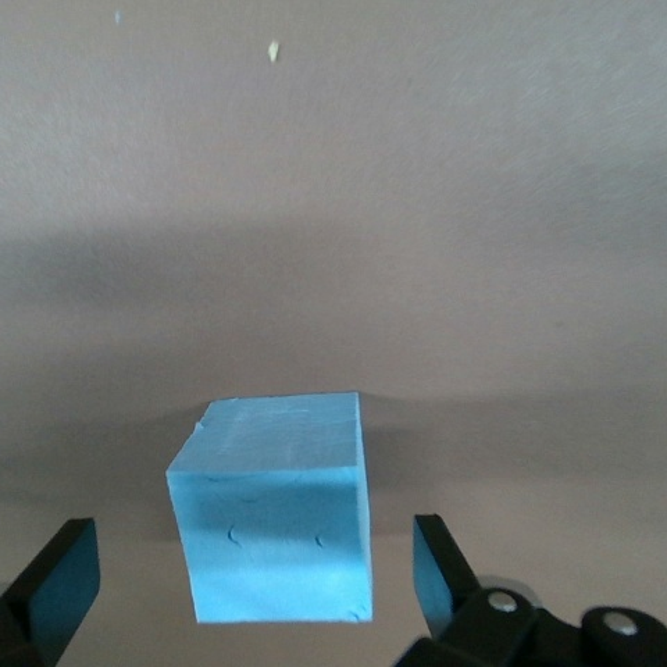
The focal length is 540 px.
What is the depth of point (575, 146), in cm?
18.5
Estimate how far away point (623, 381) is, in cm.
20.5
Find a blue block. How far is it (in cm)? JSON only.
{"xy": [266, 478], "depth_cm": 15.3}
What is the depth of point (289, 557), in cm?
15.9
